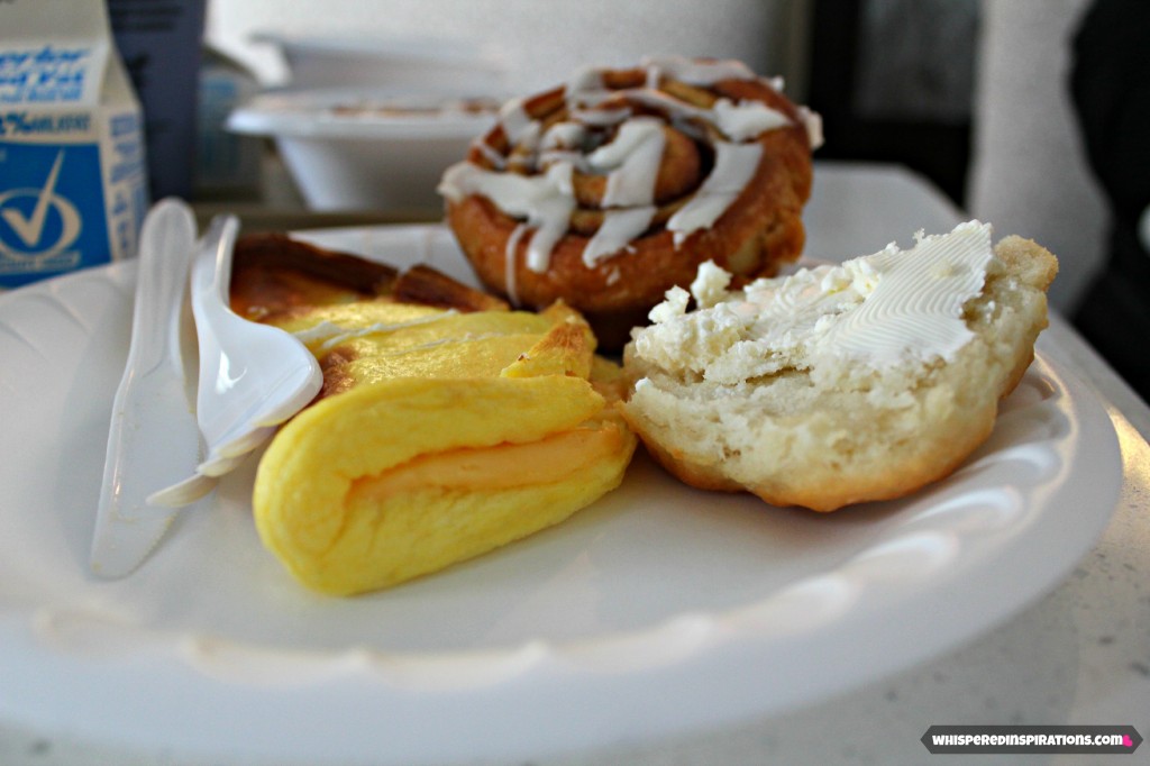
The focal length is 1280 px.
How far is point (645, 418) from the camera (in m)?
0.26
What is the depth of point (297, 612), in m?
0.22
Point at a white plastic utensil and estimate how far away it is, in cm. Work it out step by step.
Position in the image: (149, 402)
Opposite edges: (122, 575), (174, 202)
Span in the image = sqrt((174 - 122)**2 + (575 - 202)**2) = 377 px
True span ~ 7.8 cm
Depth = focal length * true span / span in the image = 1280 * 7.8 / 377 = 26.5 cm
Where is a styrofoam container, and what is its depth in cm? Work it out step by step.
Position in the image: (366, 144)
Opposite edges: (228, 128), (481, 135)
Span in the image = sqrt((481 - 228)**2 + (135 - 128)**2) = 253 px
True span ~ 9.5 cm
Depth = focal length * true span / span in the image = 1280 * 9.5 / 253 = 48.1 cm
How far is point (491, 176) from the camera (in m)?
0.35
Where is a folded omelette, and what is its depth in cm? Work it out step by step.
Position in the image: (422, 419)
Opposite edges: (233, 304), (626, 467)
Span in the image = sqrt((626 - 233)**2 + (467 - 304)**2) = 425 px
True span ~ 8.2 cm
Depth = focal length * true span / span in the image = 1280 * 8.2 / 425 = 24.7 cm
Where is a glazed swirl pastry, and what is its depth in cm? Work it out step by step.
Position in the image: (632, 187)
Opposite edges: (453, 228), (819, 142)
Span in the image = sqrt((819 - 453)**2 + (228 - 142)**2) = 376 px
True span ~ 10.0 cm
Depth = focal length * true span / span in the image = 1280 * 10.0 / 376 = 34.0 cm
